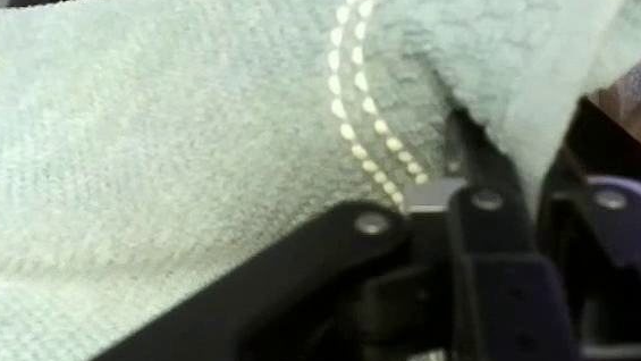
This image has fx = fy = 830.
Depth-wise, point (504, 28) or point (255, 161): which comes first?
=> point (504, 28)
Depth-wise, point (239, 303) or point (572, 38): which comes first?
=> point (239, 303)
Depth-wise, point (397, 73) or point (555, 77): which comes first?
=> point (555, 77)
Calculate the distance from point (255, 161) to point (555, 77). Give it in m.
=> 0.066 m
